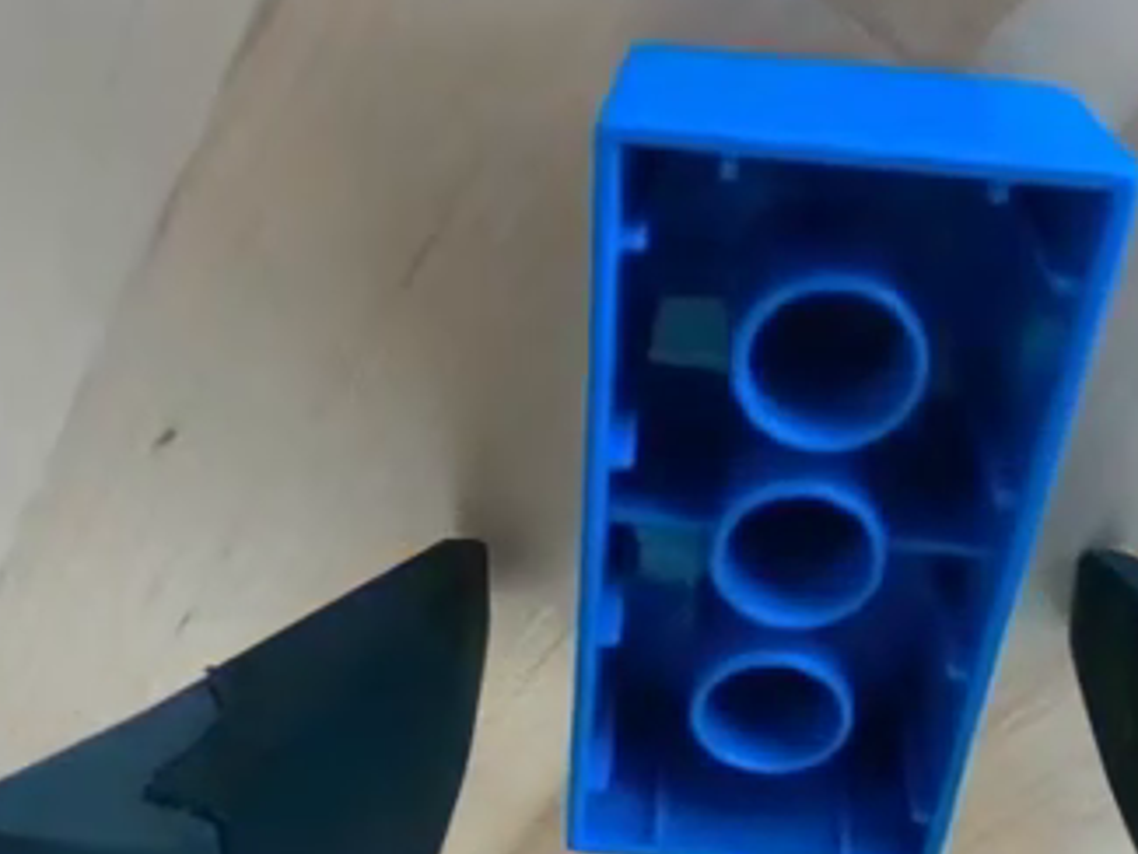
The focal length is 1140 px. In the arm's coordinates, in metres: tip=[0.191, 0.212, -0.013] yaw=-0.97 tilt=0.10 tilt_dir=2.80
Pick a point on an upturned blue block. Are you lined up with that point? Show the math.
Upturned blue block: pixel (845, 516)
Going straight down, the gripper lands at: (787, 595)
Offset right in the picture ≈ 0.005 m
Offset up in the picture ≈ 0.017 m
Picture right, in the arm's axes = (cos(yaw), sin(yaw)) = (cos(-0.97), sin(-0.97)) = (0.565, -0.825)
Picture up, in the arm's axes = (-sin(yaw), cos(yaw)) = (0.825, 0.565)
Move = offset right × picture right + offset up × picture up = 0.005 × (0.565, -0.825) + 0.017 × (0.825, 0.565) = (0.017, 0.005) m
New position = tip + move = (0.191, 0.212) + (0.017, 0.005) = (0.208, 0.217) m
Distance to move = √(0.017² + 0.005²) = 0.018 m
Lined up (within 0.02 m)? 0.018 < 0.02, so yes
